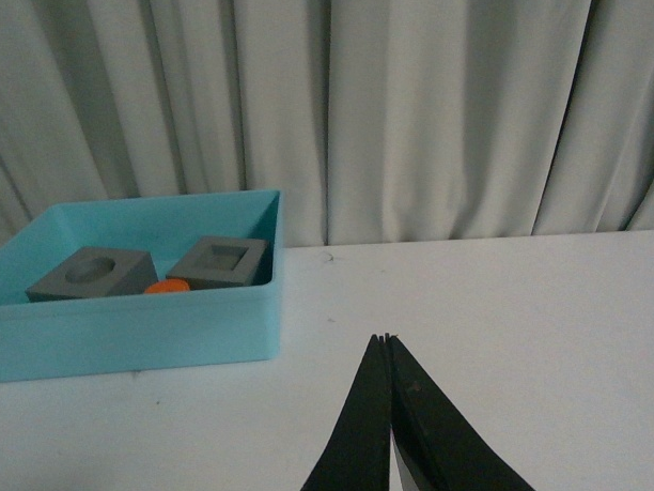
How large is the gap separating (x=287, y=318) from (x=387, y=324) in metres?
0.119

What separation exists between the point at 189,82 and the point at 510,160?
43.4 centimetres

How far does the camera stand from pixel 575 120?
1.814 feet

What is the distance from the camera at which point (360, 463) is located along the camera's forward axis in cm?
6.2

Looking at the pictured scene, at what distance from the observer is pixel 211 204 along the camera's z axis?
59.7cm

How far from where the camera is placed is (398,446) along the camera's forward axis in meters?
0.085

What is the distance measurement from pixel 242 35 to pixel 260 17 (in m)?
0.028

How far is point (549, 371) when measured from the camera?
0.430 m

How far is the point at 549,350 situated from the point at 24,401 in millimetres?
544

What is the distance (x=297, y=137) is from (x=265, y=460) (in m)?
0.388

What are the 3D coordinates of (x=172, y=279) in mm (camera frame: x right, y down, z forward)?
(-164, 36, 453)

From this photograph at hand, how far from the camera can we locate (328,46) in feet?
1.705

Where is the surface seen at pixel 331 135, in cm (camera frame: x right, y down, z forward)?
(0.6, -14.5, 56.1)

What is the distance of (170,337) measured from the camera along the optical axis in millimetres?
419

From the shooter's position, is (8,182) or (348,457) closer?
(348,457)

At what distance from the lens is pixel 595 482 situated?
332 millimetres

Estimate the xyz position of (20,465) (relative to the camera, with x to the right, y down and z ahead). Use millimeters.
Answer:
(-260, 187, 361)

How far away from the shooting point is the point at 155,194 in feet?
1.963

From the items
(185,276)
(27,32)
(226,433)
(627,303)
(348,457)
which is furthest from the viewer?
(627,303)

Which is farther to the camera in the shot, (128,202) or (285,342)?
(128,202)

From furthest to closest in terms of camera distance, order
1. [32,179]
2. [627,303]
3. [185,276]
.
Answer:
[32,179]
[627,303]
[185,276]

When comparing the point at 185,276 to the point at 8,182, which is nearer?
the point at 185,276

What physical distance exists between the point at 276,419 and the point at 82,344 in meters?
0.204
